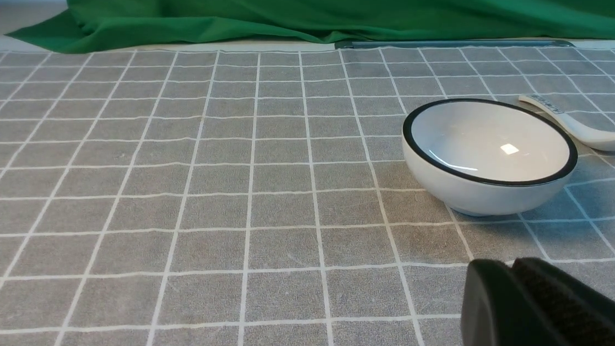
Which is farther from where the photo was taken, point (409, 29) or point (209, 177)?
point (409, 29)

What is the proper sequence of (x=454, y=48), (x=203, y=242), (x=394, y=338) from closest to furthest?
1. (x=394, y=338)
2. (x=203, y=242)
3. (x=454, y=48)

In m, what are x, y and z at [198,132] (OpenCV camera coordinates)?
(-0.098, -0.036, 0.446)

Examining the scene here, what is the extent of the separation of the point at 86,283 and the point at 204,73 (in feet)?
0.99

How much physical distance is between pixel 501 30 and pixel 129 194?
49.3 cm

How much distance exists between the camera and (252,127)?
1.489 ft

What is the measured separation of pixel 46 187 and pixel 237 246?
16.3cm

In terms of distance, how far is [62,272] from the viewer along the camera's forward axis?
30.9 centimetres

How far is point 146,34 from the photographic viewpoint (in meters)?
0.59

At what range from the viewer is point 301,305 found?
290 mm

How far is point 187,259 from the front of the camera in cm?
31.8

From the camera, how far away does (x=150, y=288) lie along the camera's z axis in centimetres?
29.9

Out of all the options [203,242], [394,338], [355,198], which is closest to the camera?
[394,338]

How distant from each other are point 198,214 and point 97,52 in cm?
33.9

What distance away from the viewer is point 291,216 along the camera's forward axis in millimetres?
353

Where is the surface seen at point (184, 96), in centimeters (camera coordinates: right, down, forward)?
(-12.4, -7.8, 50.3)

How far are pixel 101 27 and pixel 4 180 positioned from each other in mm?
259

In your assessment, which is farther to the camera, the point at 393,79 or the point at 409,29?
the point at 409,29

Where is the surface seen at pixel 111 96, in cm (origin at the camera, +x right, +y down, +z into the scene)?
(-19.5, -7.6, 50.0)

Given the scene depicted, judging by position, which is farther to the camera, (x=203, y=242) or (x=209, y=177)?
(x=209, y=177)

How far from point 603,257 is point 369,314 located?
0.541 ft

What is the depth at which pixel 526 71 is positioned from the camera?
1.827 ft

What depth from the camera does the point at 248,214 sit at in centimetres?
35.5
